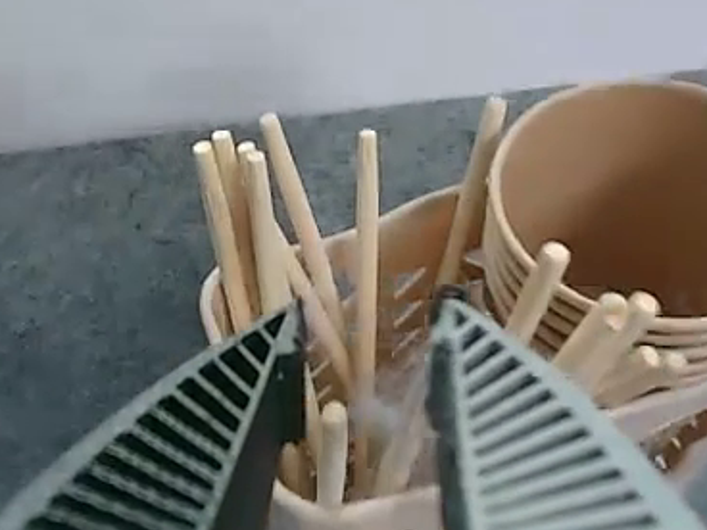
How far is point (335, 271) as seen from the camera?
0.799 feet

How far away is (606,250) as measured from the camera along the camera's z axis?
27.0cm

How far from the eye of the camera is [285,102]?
0.48 meters

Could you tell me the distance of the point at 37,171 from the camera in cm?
47.2

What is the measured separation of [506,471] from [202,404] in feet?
0.13

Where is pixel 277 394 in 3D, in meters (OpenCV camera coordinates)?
(-0.011, 0.018, 0.126)

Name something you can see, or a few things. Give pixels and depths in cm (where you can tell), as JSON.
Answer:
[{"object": "cups", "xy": [661, 212], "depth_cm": 25.3}, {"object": "upright chopsticks", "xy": [365, 233]}]

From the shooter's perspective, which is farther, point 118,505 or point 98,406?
point 98,406

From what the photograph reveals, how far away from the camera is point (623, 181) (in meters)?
0.25

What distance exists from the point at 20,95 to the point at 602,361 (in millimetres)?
357

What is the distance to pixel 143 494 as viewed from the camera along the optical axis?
94 mm

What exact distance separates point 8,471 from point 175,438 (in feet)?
0.95

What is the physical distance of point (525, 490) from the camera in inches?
3.66

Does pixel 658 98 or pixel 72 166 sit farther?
pixel 72 166

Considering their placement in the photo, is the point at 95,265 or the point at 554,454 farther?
the point at 95,265

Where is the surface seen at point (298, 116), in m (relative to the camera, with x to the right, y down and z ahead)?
(-0.031, -0.086, 0.493)

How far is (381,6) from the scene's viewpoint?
1.474 feet

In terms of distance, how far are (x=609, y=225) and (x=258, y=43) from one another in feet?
0.82
